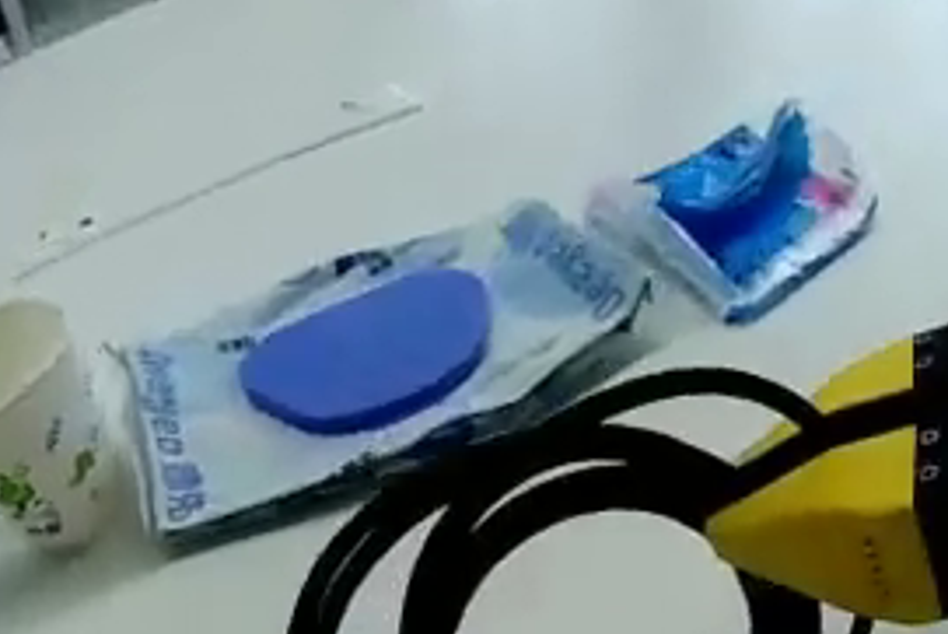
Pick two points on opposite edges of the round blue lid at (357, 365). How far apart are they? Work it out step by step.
True span ≈ 10.5 cm
Opposite edges: (255, 408), (488, 312)
Span in pixels = √((488 - 255)² + (408 - 312)²) = 252 px
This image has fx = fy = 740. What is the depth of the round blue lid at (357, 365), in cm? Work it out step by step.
Depth = focal length · true span / span in pixels = 740 · 10.5 / 252 = 30.8 cm
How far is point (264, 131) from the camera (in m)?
0.503
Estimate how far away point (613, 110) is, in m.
0.446
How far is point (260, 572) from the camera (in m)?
0.252
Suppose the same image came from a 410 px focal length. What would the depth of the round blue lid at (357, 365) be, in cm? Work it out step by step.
Depth = focal length · true span / span in pixels = 410 · 10.5 / 252 = 17.1 cm
